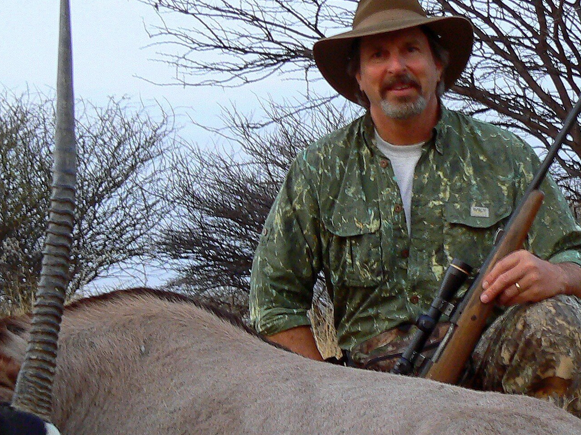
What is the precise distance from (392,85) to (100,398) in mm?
2106

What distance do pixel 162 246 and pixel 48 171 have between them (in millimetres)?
1798

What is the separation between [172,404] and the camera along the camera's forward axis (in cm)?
332

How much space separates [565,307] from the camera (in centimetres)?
419

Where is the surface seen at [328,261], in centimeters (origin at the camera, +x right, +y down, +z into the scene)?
(17, 20, 483)

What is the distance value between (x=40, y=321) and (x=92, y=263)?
10557mm

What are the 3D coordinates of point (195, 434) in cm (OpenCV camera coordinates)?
(-28, 65, 321)

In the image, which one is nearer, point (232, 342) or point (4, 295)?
point (232, 342)

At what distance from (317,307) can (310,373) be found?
6.37 m

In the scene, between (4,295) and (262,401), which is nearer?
(262,401)

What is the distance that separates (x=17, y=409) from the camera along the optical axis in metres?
2.88

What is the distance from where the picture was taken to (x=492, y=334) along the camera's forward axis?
14.2ft

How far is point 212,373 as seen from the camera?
3394 millimetres

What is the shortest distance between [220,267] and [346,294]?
9554 millimetres

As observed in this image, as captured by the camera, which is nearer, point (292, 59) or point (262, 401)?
point (262, 401)

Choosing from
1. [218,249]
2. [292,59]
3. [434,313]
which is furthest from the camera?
[218,249]

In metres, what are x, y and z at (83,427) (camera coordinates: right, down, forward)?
(-0.64, 0.65, 3.31)

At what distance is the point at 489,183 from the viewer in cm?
473

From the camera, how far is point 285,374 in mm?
3358

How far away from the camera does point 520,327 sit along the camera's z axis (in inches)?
165

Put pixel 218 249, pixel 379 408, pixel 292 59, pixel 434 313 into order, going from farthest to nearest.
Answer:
1. pixel 218 249
2. pixel 292 59
3. pixel 434 313
4. pixel 379 408

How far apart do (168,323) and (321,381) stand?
601mm

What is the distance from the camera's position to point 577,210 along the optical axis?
10.6 m
